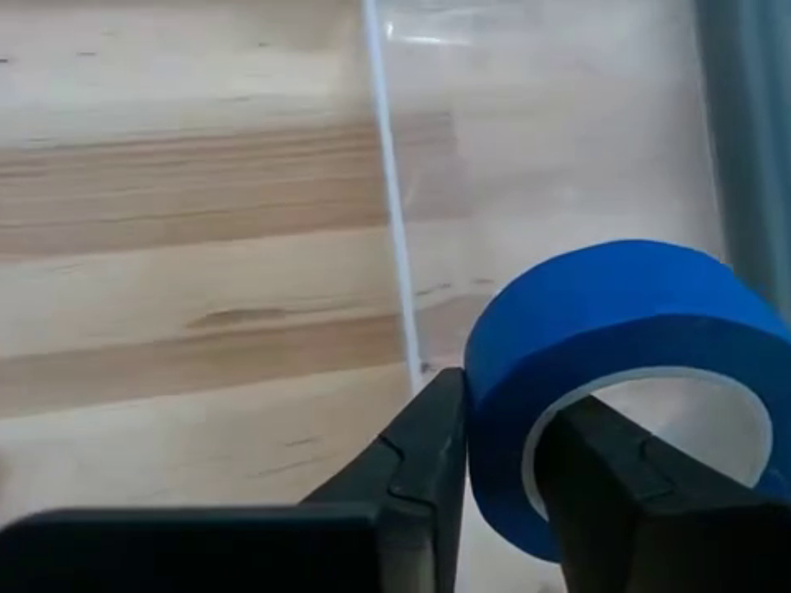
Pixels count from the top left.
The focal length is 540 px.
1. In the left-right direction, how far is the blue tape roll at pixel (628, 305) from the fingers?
For the blue tape roll at pixel (628, 305): 1.7cm to the right.
